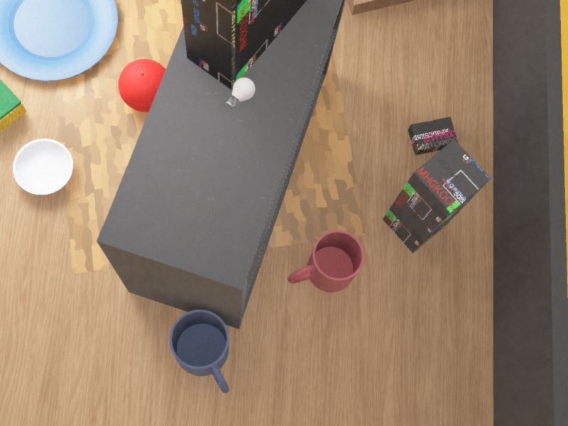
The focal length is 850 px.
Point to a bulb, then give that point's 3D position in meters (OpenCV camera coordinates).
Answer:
[241, 91], at (-0.049, -0.138, 0.963)

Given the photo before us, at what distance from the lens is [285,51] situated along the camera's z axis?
1005 millimetres

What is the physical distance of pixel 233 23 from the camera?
0.838m

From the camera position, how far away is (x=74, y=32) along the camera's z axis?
1.330 m

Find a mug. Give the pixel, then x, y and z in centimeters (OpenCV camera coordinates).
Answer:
(201, 344), at (-11.8, 18.8, 121.2)

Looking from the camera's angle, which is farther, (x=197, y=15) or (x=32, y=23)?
(x=32, y=23)

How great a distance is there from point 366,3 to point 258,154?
49.1cm

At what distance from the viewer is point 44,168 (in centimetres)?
126.7

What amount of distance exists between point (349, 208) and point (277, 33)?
0.365m

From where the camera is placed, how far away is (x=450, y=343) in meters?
1.239

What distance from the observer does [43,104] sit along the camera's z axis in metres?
1.300

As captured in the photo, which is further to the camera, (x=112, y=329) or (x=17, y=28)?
(x=17, y=28)

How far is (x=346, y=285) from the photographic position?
47.94 inches

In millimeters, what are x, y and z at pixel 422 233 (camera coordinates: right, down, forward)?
(194, 29, 1183)

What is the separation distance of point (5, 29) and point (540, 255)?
867mm

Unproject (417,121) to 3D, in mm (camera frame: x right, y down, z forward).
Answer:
(209, -144, 1331)

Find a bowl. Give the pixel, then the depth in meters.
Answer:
[42, 166], 1.268 meters

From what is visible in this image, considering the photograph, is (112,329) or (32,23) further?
(32,23)

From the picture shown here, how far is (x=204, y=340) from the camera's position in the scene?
1.214 metres

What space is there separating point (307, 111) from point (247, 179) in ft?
0.736
